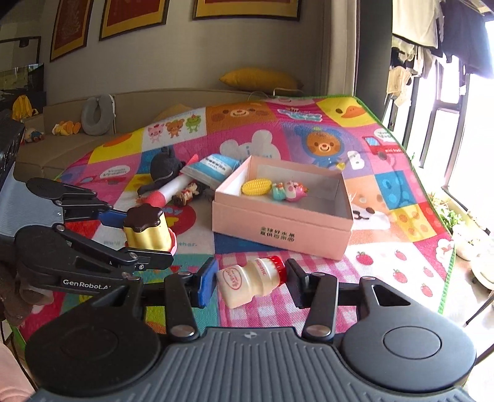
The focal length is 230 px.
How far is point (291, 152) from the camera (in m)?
0.533
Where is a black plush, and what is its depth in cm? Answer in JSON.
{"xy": [165, 168], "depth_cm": 43.8}
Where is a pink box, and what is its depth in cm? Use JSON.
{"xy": [314, 225], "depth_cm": 29.2}
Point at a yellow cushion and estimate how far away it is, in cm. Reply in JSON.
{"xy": [249, 79], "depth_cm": 104.3}
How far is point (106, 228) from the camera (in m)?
0.322
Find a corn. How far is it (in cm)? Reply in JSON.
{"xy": [258, 186], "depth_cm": 45.2}
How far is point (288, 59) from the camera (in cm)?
115.6
